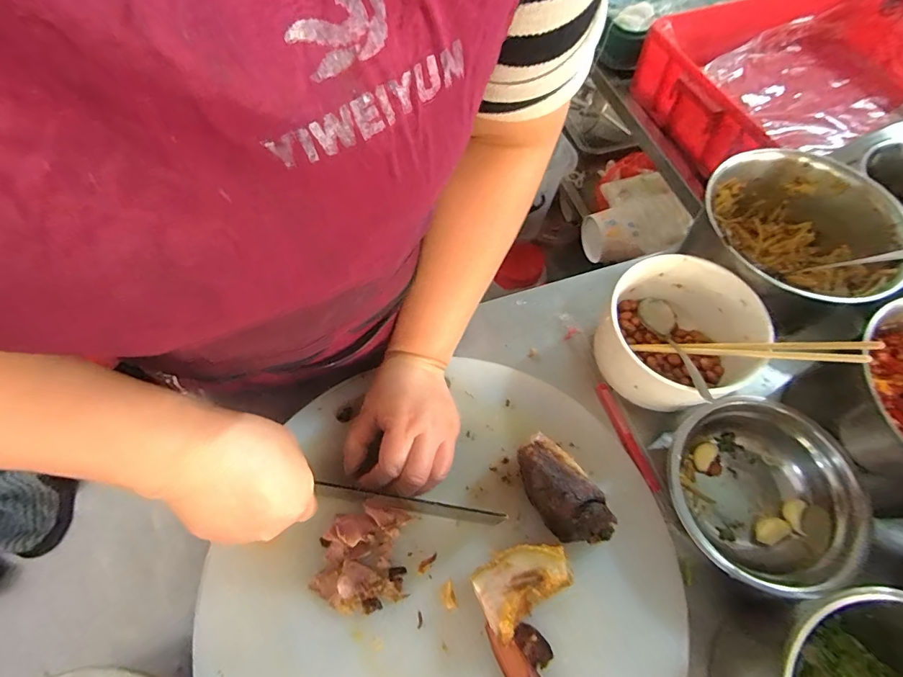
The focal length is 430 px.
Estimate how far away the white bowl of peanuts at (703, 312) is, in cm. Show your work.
Opposite edges: (594, 334), (775, 334)
True size ≈ 17.3 cm
Size in pixels = 775 - 594 = 181 px
Depth = focal length · true size / size in pixels = 430 · 17.3 / 181 = 41.1 cm
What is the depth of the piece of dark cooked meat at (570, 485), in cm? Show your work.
Opposite edges: (521, 446), (603, 541)
True size ≈ 10.6 cm
Size in pixels = √((603 - 521)² + (541 - 446)²) = 125 px
Depth = focal length · true size / size in pixels = 430 · 10.6 / 125 = 36.5 cm
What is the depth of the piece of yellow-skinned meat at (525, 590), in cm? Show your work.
Opposite edges: (484, 615), (561, 546)
True size ≈ 8.1 cm
Size in pixels = √((561 - 484)² + (615 - 546)²) = 103 px
Depth = focal length · true size / size in pixels = 430 · 8.1 / 103 = 33.8 cm
